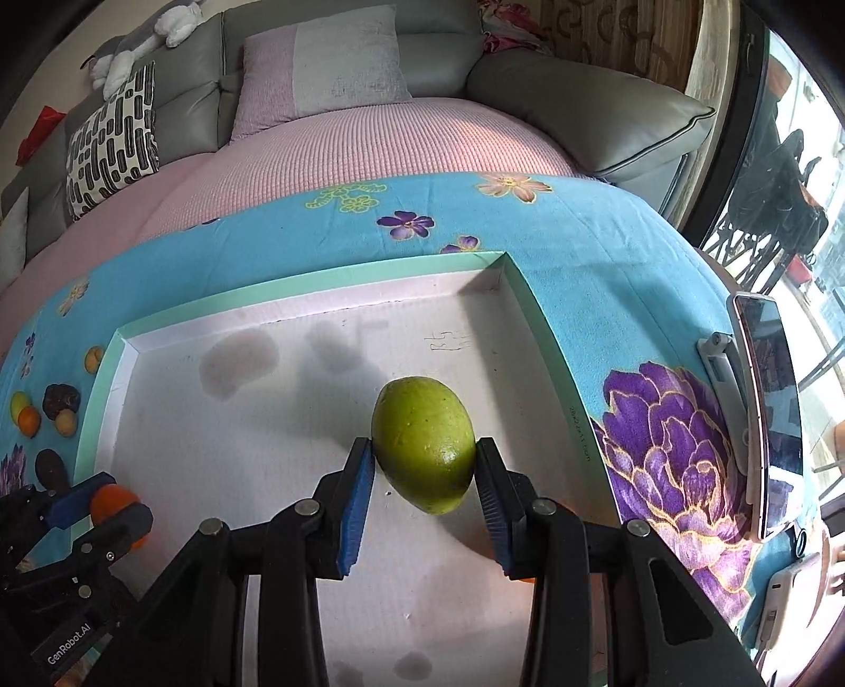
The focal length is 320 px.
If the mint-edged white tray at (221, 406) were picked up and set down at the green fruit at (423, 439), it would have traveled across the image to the right.
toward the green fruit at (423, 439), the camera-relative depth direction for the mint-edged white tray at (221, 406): closer
